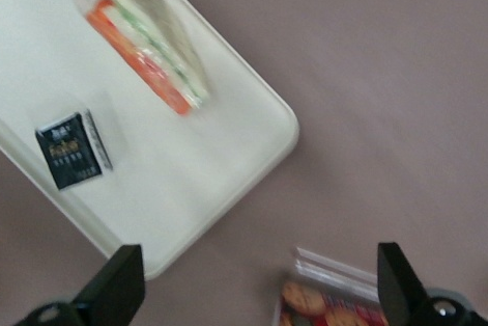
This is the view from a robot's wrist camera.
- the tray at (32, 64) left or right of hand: left
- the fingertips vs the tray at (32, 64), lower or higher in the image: lower
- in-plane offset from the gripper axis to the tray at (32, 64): left 11.0 in, then up 2.6 in
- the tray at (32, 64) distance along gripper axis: 11.7 in
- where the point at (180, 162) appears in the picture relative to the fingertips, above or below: above
